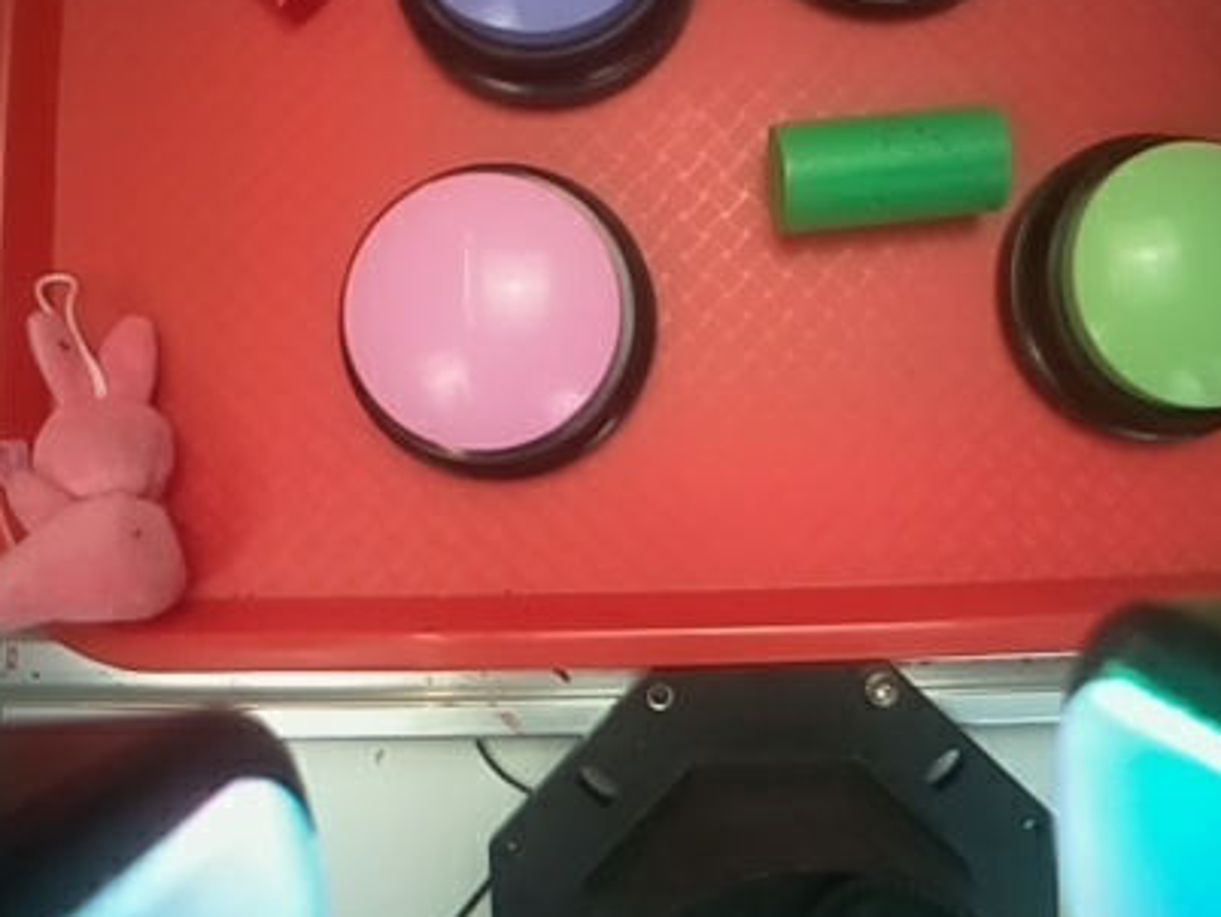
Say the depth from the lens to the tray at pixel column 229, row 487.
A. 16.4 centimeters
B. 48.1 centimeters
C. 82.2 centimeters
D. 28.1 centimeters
D. 28.1 centimeters

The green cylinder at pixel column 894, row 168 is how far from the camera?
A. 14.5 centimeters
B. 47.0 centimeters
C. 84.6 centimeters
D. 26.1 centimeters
D. 26.1 centimeters

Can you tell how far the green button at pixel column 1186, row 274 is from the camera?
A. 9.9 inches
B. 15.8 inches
A. 9.9 inches

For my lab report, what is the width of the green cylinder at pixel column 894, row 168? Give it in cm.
2.9 centimeters

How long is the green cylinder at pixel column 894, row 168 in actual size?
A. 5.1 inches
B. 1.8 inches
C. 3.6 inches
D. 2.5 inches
D. 2.5 inches

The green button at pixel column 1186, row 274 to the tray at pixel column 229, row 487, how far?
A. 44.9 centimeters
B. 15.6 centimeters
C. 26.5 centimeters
C. 26.5 centimeters

